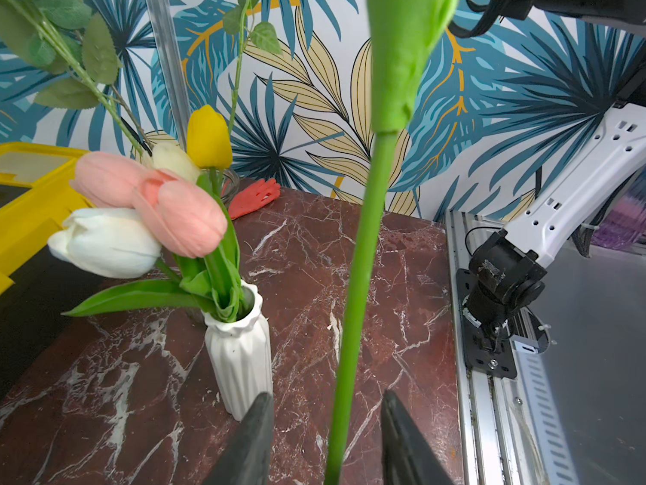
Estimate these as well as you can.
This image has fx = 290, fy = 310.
real distance the surface at 438,198 to the white vase at 241,365:
63.2 centimetres.
camera depth of the white vase at 241,365:
27.6 centimetres.
the surface at 241,425 camera range:
7.9 centimetres.
measured depth of the surface at 438,198:
73.8 centimetres.
closest to lens, the surface at 522,176 or the surface at 35,396:
The surface at 35,396.
direct distance the surface at 522,176–the surface at 277,450:
70.3 centimetres.
est. distance the surface at 35,396 to the surface at 366,335:
44.0 centimetres.
measured distance the surface at 466,465 to the surface at 241,425:
38.7 centimetres.
